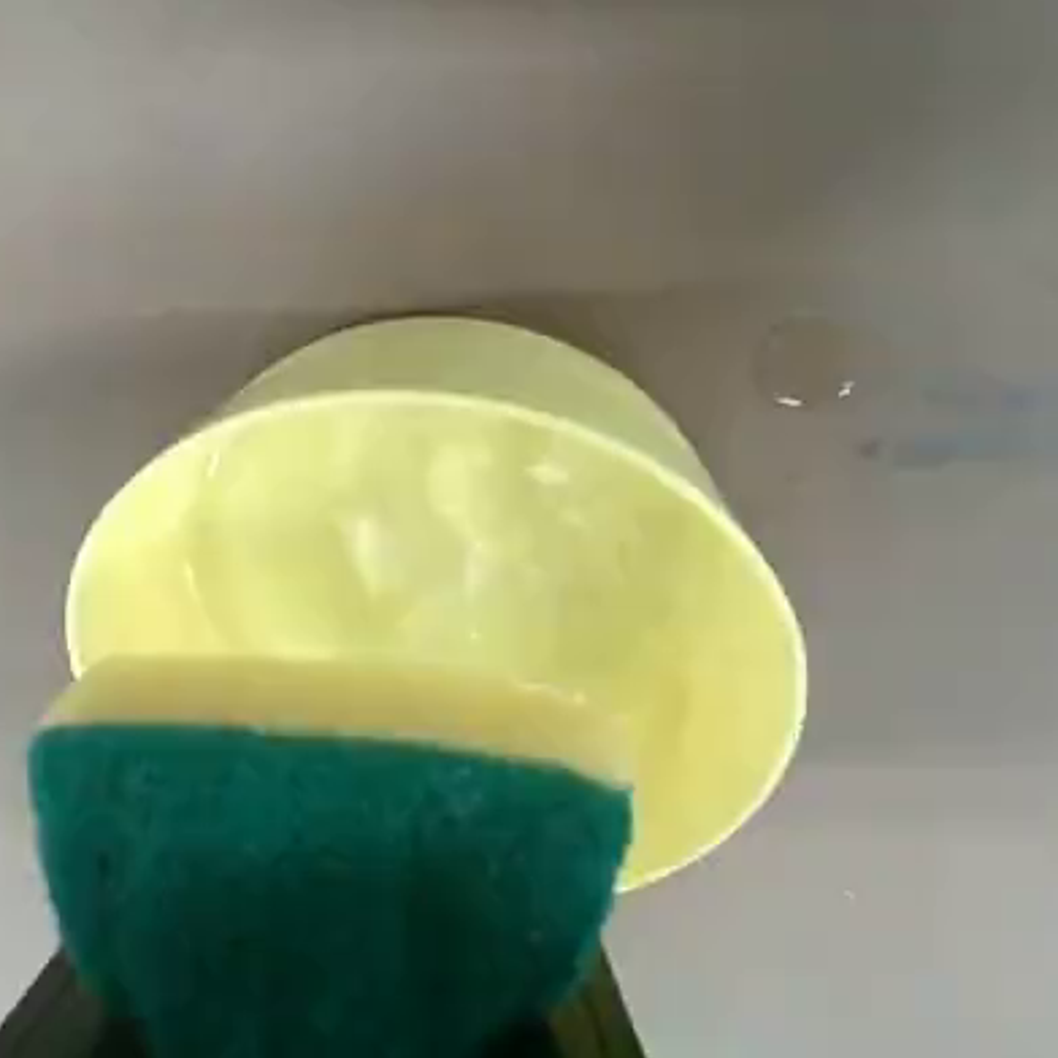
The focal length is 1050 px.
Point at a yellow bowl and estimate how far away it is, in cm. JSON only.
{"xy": [461, 547], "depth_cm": 19.3}
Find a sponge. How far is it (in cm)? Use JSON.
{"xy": [328, 859], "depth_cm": 10.8}
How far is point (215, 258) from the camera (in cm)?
17.1
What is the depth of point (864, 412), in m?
0.176
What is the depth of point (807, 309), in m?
0.165
